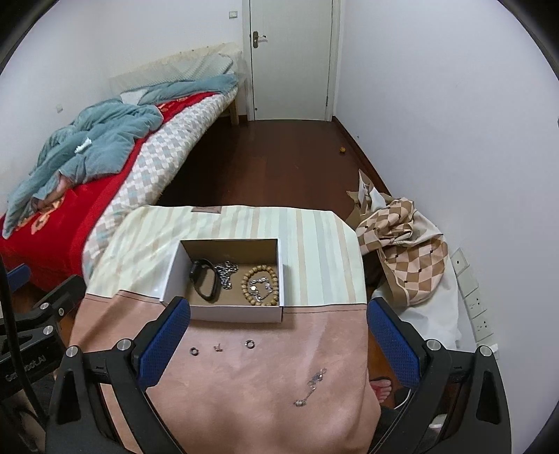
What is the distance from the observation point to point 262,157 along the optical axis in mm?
1557

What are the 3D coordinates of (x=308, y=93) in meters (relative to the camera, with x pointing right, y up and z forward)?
(0.316, 1.517, 1.892)

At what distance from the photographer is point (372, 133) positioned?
50.34 inches

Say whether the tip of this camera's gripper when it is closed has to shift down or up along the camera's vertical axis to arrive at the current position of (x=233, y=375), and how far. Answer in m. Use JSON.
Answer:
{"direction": "down", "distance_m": 0.171}

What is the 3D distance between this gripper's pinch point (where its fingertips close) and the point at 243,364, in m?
0.224

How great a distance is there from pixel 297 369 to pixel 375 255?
561 mm

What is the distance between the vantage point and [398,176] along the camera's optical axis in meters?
1.034

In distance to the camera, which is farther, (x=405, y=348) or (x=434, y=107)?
(x=434, y=107)

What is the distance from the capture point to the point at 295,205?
1.199 m

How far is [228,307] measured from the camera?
0.904 ft

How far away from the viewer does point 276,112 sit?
2077 mm

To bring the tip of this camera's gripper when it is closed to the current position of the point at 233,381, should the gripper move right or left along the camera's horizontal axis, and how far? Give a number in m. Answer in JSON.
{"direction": "left", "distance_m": 0.067}

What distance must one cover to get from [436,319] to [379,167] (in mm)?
1042

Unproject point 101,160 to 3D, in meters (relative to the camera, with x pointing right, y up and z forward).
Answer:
(-0.633, 0.274, 0.540)

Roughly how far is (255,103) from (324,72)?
81.1 cm

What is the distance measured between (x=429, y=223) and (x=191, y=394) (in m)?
0.888

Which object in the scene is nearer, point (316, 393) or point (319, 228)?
point (316, 393)

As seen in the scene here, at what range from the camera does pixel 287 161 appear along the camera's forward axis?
1511 millimetres

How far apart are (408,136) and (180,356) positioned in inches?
48.47

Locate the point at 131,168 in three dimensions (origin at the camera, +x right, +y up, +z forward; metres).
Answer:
(-0.519, 0.244, 0.607)

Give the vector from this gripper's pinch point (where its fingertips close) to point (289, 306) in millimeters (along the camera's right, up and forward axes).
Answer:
(18, -79, 217)

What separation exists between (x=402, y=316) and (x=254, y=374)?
59.1 centimetres

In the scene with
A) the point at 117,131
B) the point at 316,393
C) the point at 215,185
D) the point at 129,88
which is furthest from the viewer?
the point at 129,88

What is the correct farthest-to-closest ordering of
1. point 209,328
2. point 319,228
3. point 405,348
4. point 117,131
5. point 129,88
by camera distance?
1. point 129,88
2. point 117,131
3. point 319,228
4. point 209,328
5. point 405,348

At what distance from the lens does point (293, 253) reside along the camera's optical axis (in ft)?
1.368

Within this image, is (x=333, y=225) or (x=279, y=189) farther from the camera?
(x=279, y=189)

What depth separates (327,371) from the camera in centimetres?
27.3
